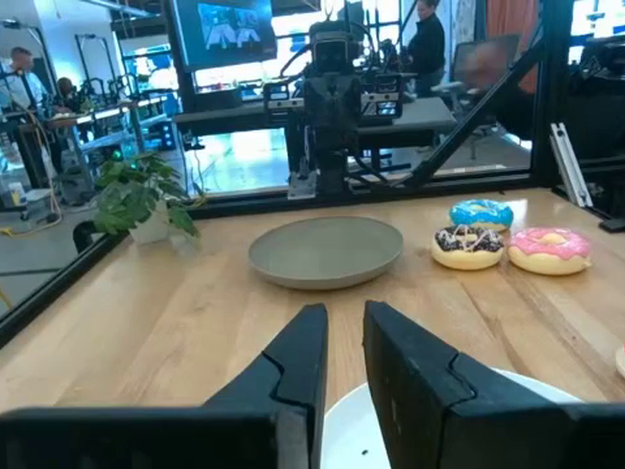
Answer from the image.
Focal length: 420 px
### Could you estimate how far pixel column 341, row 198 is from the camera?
729 mm

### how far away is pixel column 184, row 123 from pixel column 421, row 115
666 mm

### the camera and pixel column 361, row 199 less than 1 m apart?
yes

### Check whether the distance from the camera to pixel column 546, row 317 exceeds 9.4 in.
yes

